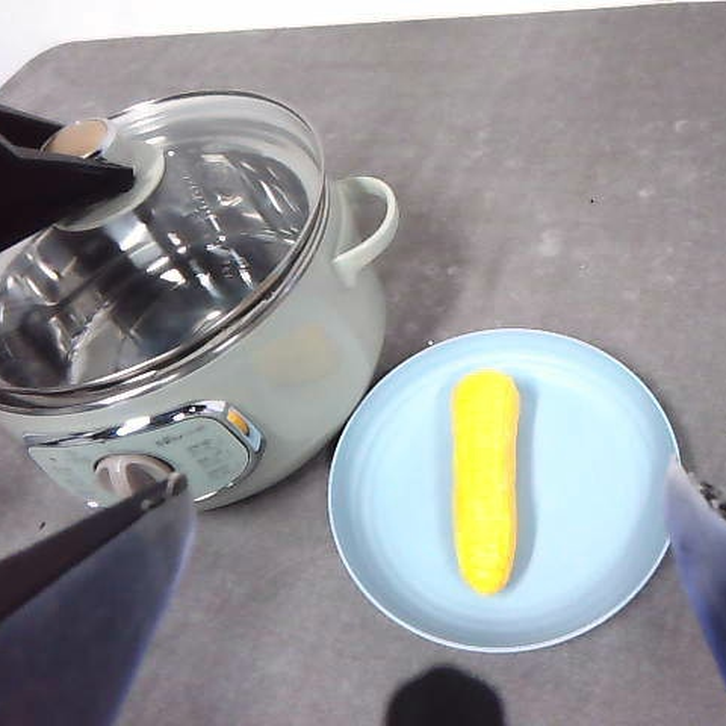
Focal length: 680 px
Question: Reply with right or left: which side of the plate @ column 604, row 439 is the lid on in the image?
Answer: Left

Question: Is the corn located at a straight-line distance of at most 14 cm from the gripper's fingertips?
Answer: No

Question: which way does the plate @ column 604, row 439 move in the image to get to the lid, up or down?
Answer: Up

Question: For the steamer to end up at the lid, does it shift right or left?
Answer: Left

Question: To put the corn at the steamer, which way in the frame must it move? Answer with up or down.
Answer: Up

